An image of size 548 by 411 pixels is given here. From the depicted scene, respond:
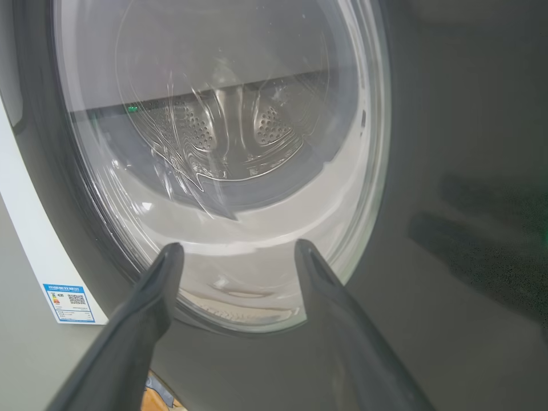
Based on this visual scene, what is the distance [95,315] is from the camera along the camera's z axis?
1.582ft

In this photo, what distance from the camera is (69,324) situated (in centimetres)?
50.8

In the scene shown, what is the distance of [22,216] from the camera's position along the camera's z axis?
0.351 meters

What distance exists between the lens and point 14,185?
324mm

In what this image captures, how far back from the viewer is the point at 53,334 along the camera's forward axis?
486 millimetres

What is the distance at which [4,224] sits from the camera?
66.8 centimetres

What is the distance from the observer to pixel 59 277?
419 millimetres

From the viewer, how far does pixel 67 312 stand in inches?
18.48

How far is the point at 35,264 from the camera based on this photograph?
1.308ft
